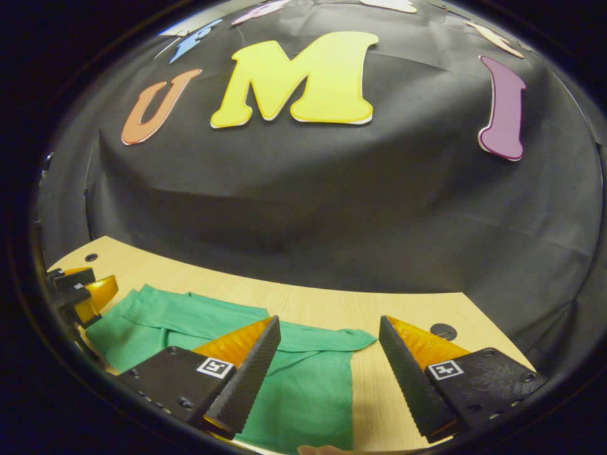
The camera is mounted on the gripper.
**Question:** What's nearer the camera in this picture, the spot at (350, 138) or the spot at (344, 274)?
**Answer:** Closer: the spot at (350, 138)

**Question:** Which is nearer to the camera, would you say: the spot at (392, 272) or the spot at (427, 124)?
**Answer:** Pretty sure it's the spot at (427, 124).

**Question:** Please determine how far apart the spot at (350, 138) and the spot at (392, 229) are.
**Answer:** Somewhere around 208 mm.

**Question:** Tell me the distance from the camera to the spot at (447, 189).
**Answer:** 301 mm or so.

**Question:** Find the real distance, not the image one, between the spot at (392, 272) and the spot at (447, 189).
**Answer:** It's about 224 mm.

